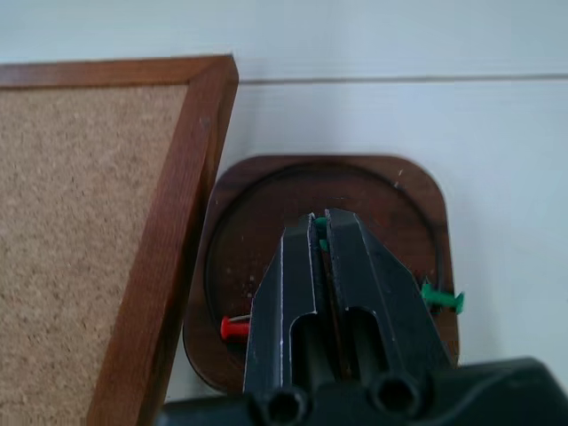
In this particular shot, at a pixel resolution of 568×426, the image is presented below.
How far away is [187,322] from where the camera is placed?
124 mm

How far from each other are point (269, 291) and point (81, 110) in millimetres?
152

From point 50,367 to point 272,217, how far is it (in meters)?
0.093

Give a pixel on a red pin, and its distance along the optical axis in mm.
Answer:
(232,328), 119 mm

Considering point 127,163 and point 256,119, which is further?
point 256,119

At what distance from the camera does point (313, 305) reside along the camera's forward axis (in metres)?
0.064

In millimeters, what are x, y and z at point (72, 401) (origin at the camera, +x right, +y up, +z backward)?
(-66, -59, -109)

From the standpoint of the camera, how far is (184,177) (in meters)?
0.142

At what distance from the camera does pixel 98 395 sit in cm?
10.8

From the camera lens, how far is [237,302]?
126 millimetres

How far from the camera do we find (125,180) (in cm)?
14.7

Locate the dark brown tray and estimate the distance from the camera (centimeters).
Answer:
(265, 231), 14.0 centimeters

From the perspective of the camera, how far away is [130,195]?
0.143 metres

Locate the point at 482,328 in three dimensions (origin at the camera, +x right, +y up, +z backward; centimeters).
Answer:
(7.2, -4.1, -12.6)

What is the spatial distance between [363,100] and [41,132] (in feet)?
0.523

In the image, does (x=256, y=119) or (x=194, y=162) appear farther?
(x=256, y=119)

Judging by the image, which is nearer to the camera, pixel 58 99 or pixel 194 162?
pixel 194 162

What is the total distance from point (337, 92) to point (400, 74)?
35 mm

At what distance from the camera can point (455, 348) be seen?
111 mm
